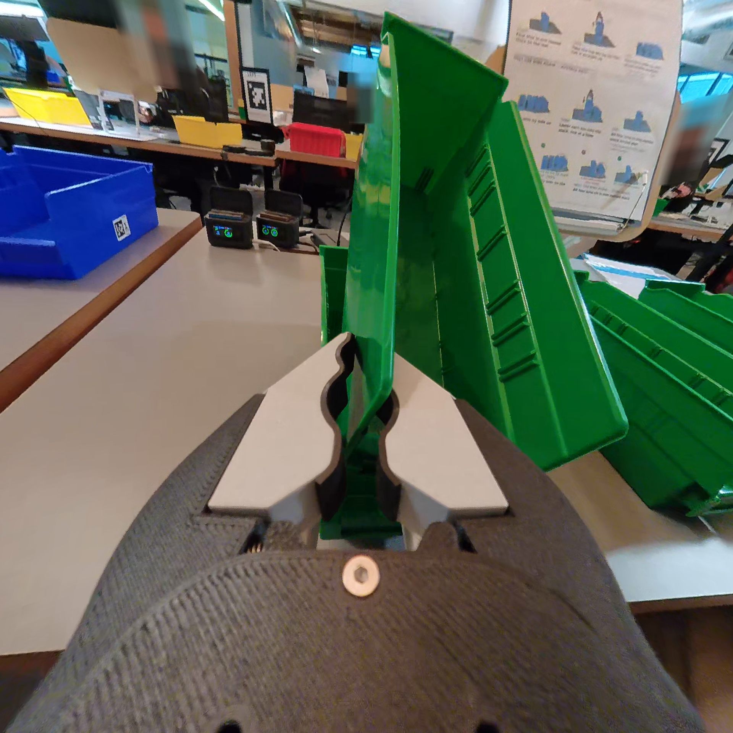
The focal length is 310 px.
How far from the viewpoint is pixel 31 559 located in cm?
17.7

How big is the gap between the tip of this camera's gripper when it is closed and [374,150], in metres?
0.108

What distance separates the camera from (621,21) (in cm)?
45.6

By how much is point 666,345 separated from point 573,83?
0.416 metres

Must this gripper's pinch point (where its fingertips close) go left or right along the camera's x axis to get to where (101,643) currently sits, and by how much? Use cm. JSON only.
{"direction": "left", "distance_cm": 4.0}

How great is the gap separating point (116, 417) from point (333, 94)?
5.302 metres

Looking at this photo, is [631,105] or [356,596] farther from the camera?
[631,105]

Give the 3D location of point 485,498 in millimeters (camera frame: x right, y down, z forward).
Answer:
(26, 28, 66)

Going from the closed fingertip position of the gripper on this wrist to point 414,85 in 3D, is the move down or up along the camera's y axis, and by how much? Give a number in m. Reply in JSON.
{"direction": "up", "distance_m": 0.202}

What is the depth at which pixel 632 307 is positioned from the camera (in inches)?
14.19

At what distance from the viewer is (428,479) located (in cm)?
7.0

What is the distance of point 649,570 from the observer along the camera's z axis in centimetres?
22.1

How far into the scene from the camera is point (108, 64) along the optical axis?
1.315 metres

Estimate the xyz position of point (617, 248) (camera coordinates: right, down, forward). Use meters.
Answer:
(1.972, -0.928, 2.416)

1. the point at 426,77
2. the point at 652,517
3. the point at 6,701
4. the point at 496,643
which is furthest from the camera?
the point at 652,517

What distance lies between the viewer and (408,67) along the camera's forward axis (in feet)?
0.748

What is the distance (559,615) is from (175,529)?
6.8 centimetres

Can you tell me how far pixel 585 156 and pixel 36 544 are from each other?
2.454ft

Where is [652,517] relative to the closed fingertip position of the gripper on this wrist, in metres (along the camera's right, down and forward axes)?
(0.237, 0.140, 0.102)

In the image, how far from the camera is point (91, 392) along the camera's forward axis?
275 millimetres

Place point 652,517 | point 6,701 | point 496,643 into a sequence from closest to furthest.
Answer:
1. point 496,643
2. point 6,701
3. point 652,517

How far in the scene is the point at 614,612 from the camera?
50mm

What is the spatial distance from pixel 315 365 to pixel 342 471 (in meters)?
0.042

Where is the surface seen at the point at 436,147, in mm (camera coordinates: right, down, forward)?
(62, -193, 270)

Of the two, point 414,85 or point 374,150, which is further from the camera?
point 414,85

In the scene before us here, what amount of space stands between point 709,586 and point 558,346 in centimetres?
23.1

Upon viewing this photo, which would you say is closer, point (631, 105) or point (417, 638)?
point (417, 638)
